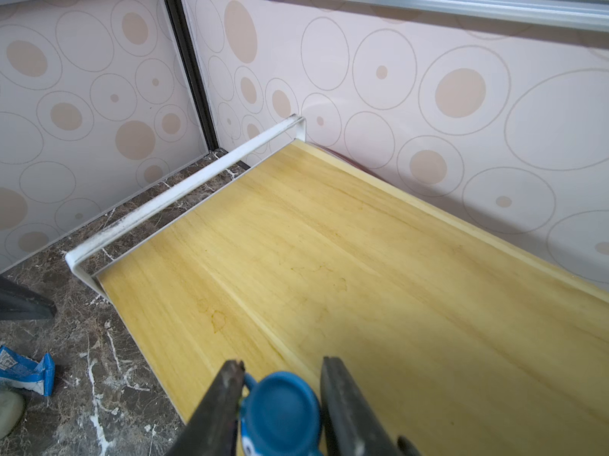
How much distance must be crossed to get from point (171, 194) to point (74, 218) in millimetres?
722

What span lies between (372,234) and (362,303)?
0.162 feet

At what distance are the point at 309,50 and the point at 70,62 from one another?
1.697ft

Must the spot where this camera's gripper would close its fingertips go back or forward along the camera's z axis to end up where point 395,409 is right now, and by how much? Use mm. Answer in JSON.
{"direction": "forward", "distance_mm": 24}

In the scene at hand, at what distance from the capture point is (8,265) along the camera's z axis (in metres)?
0.578

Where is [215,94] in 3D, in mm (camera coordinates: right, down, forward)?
(-261, -364, 719)

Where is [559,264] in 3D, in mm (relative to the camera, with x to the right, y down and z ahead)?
(354, 47, 389)

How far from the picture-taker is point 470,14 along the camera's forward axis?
0.272 metres

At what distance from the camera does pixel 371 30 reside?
0.372 metres

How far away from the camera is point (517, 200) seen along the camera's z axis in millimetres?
377

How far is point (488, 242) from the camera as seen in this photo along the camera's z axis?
177mm

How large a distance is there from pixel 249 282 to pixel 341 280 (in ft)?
0.185

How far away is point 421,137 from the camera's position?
414mm

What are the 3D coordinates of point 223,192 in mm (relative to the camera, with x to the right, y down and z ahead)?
(-67, -27, 205)

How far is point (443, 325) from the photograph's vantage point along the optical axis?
14.3 centimetres

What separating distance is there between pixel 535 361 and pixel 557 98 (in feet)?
0.967

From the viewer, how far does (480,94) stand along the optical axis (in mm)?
336

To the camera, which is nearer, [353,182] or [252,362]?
[252,362]

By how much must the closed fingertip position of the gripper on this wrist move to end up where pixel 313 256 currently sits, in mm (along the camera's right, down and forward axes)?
(13, -33, 73)

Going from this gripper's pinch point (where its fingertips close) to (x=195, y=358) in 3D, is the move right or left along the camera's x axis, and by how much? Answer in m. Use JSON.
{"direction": "left", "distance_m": 0.049}

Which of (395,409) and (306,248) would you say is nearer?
(395,409)

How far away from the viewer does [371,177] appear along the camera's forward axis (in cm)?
21.7

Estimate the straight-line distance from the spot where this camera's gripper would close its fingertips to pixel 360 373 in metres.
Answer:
0.049

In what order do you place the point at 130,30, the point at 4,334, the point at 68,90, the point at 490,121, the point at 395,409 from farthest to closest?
the point at 130,30, the point at 68,90, the point at 4,334, the point at 490,121, the point at 395,409

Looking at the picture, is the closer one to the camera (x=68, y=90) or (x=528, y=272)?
(x=528, y=272)

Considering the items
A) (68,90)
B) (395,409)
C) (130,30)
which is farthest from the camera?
(130,30)

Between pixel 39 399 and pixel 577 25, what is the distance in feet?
2.646
